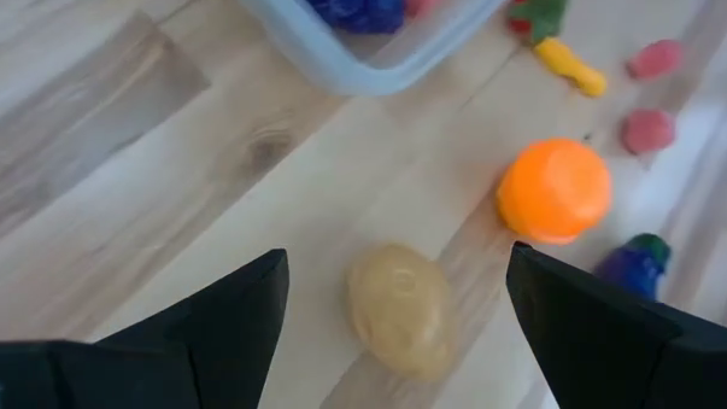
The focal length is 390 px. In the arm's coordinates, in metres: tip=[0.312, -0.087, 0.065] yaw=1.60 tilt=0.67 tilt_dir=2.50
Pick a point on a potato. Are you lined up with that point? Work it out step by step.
Potato: at (402, 307)
Going straight down, the gripper lands at: (310, 263)
Gap right in the image ≈ 0.027 m
Gap up in the image ≈ -0.017 m
Image right, in the arm's axes = (cos(yaw), sin(yaw)) = (cos(1.60), sin(1.60)) = (-0.029, 1.000)
Image up, in the arm's axes = (-sin(yaw), cos(yaw)) = (-1.000, -0.029)
Move = gap right · image right + gap up · image up = 0.027 · (-0.029, 1.000) + (-0.017) · (-1.000, -0.029) = (0.016, 0.027) m
Target = tip + move = (0.312, -0.087) + (0.016, 0.027) = (0.328, -0.060) m
Distance to move = √(0.016² + 0.027²) = 0.031 m
Lined up (within 0.02 m)? 0.031 ≥ 0.02, so no
